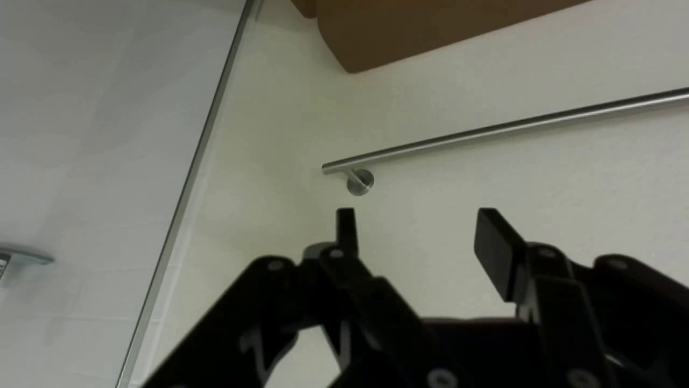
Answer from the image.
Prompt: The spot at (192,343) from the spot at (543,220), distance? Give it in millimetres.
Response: Roughly 491mm.

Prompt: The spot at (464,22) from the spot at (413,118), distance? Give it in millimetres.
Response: Roughly 179mm.

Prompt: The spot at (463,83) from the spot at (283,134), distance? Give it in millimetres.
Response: Roughly 373mm.

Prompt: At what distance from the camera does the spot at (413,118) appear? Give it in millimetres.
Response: Roughly 673mm from the viewpoint.

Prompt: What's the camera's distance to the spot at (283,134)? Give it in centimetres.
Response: 82.8cm or so.

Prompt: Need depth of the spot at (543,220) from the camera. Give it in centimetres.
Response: The spot at (543,220) sits about 49.1cm away.

